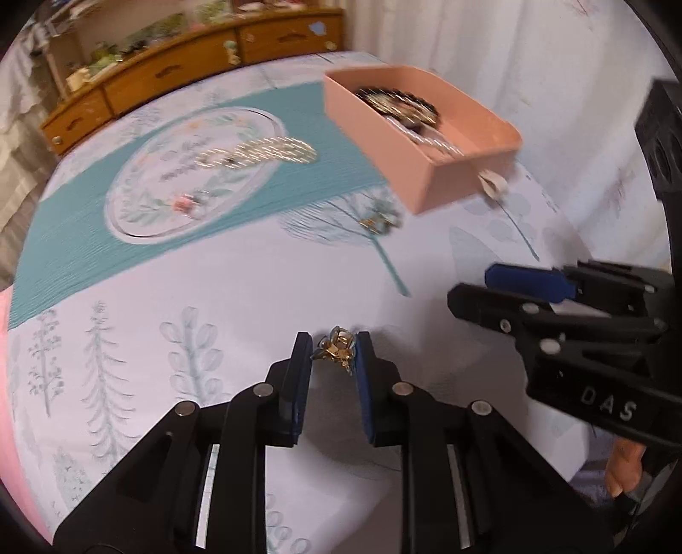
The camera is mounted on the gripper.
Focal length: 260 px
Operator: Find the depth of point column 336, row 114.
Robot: 8.9 in
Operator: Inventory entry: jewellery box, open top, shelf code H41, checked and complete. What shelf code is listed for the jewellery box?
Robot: The shelf code listed is H41.
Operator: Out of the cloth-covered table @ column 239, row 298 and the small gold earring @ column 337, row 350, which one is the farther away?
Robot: the cloth-covered table
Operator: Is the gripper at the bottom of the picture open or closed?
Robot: Nearly closed, on a small item
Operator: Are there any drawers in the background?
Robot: Yes, there is a wooden piece of furniture with drawers at the back.
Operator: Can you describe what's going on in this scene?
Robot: A black gripper is holding a small gold-coloured piece over a table covered with a white and teal cloth printed with plants. A string of pearl-like beads and other small trinkets lie on the cloth, near an open pinkish box with more jewellery in it. Wooden drawers and pale curtains are in the background.
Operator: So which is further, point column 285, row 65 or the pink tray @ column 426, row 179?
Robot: point column 285, row 65
